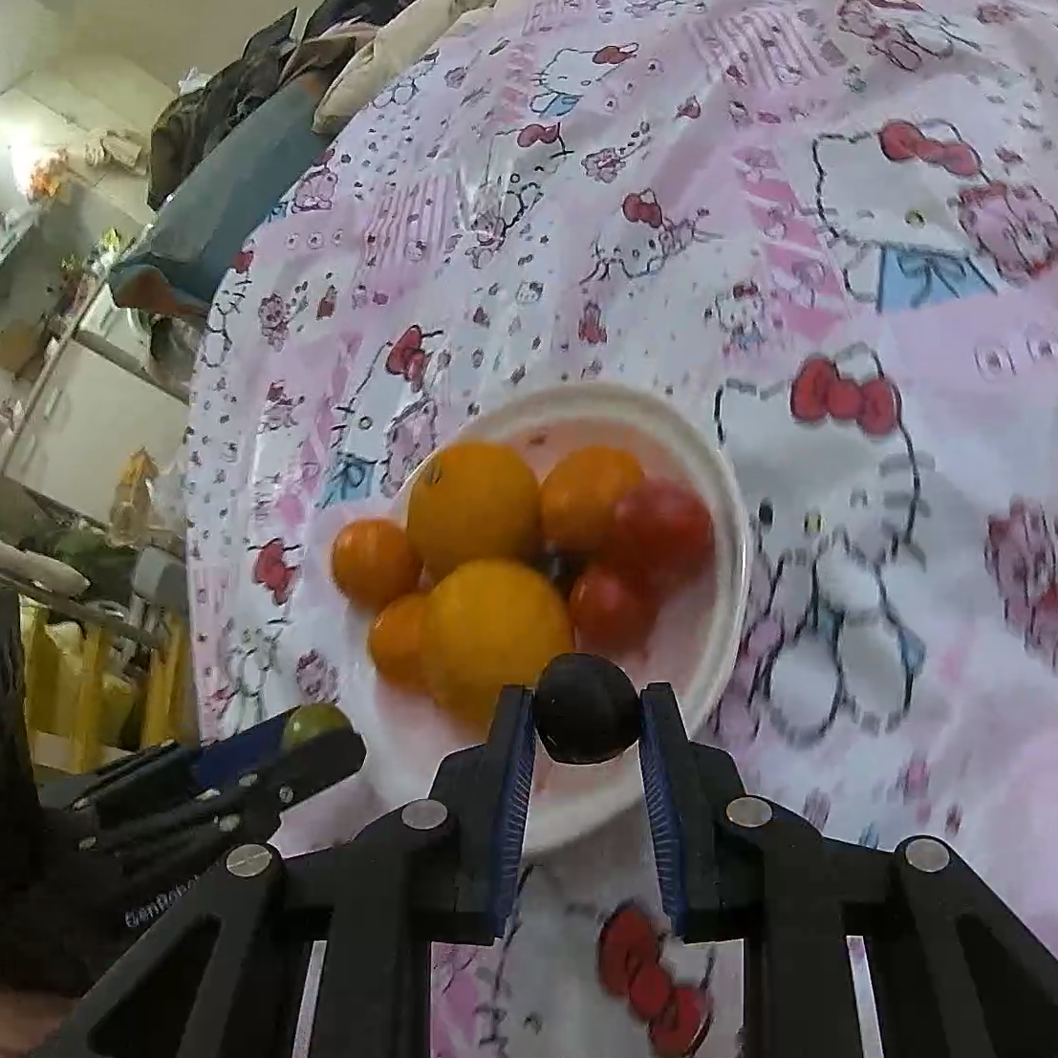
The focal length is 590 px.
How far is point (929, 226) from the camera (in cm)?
18.8
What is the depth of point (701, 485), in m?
0.202
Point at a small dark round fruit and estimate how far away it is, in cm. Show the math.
Location: (587, 707)
Opposite edges: (584, 655), (591, 764)
Apparent size = √((591 − 584)² + (764 − 655)²) = 109 px
Actual size ≈ 2.4 cm
Depth = focal length × actual size / apparent size = 590 × 2.4 / 109 = 13.0 cm
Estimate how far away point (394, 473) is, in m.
0.317
